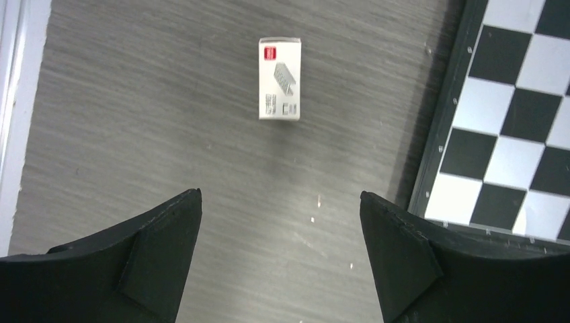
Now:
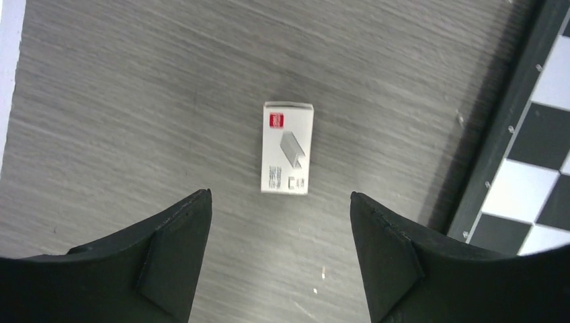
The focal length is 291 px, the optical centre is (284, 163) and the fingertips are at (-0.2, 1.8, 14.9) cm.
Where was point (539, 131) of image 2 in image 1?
[493, 50]
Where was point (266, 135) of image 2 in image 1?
[261, 69]
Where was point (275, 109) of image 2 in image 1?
[268, 43]
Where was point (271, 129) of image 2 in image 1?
[266, 62]
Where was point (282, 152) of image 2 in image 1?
[276, 81]
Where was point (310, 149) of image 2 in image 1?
[300, 78]
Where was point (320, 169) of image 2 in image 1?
[311, 102]
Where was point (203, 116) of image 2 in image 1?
[207, 59]
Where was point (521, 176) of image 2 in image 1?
[482, 92]
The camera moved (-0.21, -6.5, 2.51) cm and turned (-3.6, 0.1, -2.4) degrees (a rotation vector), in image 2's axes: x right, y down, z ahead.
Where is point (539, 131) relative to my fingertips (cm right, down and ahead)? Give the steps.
Match in image 1: (493, 50)
Lens distortion: small
Corrected for the turn = (493, 50) rotated by (3.6, -0.1, 2.4) degrees = (503, 38)
Disparity in y = 38 - 131 = -93 px
Pixels from centre = 38 - 163 = -125 px
Depth = (focal length × move down - pixels from centre × move ahead) / disparity = (291 × (-6.5) - (-125) × 2.51) / (-93) = (-1891.5 - (-313.75)) / (-93) = -1577.75 / (-93) = 17.0 cm
Right of the camera ≈ 15.1 cm
Down from the camera ≈ -1.9 cm
Offset = (right, down, depth) - fingertips = (15.1, -1.9, 17.0) - (-0.2, 1.8, 14.9) = (15.3, -3.7, 2.1) cm
Between the fingers? no
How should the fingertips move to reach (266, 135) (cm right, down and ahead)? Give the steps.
Match in image 1: (261, 69)
Lens distortion: small
Corrected for the turn = (261, 69) rotated by (3.6, -0.1, 2.4) degrees = (264, 47)
Disparity in y = 47 - 135 = -88 px
Pixels from centre = 47 - 163 = -116 px
Depth = (focal length × move down - pixels from centre × move ahead) / disparity = (291 × (-6.5) - (-116) × 2.51) / (-88) = (-1891.5 - (-291.16)) / (-88) = -1600.34 / (-88) = 18.2 cm
Right of the camera = (x - centre x) × depth / focal length = (266 - 284) × 18.2 / 291 = -1.1 cm
Down from the camera = (y - centre y) × depth / focal length = (135 - 163) × 18.2 / 291 = -1.8 cm
Offset = (right, down, depth) - fingertips = (-1.1, -1.8, 18.2) - (-0.2, 1.8, 14.9) = (-0.9, -3.6, 3.3) cm
Between the fingers? no
